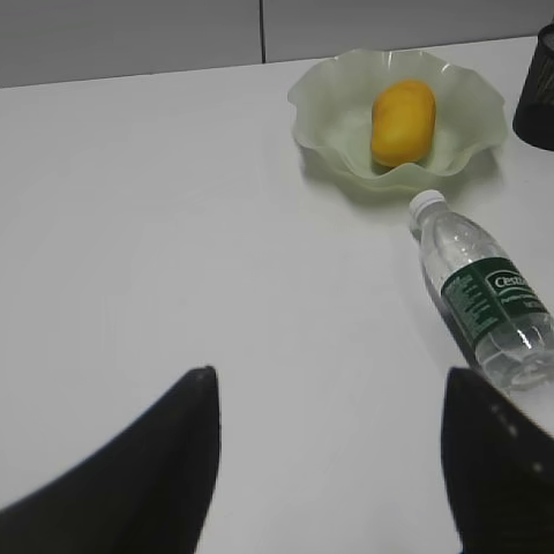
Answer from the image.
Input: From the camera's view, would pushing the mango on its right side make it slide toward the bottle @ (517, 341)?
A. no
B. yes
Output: A. no
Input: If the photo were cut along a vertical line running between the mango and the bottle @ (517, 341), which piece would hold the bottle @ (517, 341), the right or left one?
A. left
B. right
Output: B. right
